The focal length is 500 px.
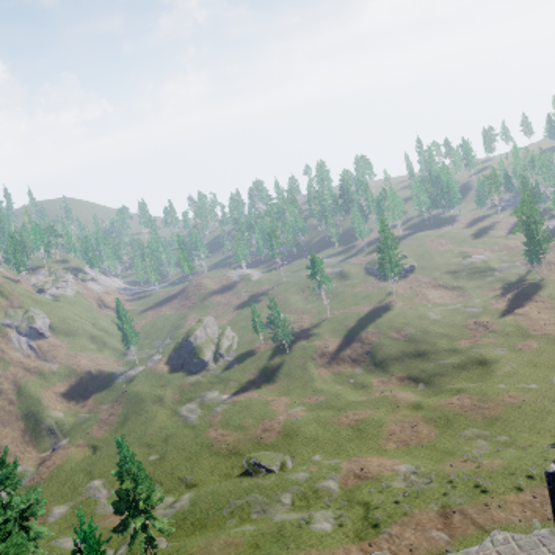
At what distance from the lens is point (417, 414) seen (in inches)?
2497

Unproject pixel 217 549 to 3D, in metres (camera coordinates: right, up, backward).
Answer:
(-5.22, -20.90, -42.85)

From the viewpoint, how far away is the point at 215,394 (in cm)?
7798

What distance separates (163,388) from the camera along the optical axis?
81.6 meters

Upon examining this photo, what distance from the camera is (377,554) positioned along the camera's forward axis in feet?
107

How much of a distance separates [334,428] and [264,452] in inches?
364

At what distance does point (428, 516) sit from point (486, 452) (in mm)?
12762

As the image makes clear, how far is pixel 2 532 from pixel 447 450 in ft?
132

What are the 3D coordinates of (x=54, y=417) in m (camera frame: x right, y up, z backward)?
(-35.32, -21.62, -78.36)

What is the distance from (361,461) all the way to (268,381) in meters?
27.5

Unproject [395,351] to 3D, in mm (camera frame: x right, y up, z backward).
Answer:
(16949, -10500, -81630)

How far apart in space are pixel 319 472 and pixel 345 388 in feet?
83.4

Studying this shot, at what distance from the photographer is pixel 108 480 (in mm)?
61924

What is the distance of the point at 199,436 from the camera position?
6749 centimetres

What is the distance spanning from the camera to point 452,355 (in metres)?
76.5

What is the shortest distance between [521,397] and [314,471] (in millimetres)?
24574

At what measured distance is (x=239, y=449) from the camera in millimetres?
63681

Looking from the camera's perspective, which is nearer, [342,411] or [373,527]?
[373,527]

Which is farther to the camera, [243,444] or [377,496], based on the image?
[243,444]

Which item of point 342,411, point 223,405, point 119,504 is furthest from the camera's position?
point 223,405

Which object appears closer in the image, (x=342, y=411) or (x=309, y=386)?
(x=342, y=411)

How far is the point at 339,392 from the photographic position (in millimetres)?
74440

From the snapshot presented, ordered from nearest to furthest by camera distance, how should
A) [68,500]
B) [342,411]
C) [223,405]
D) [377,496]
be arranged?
[377,496], [68,500], [342,411], [223,405]
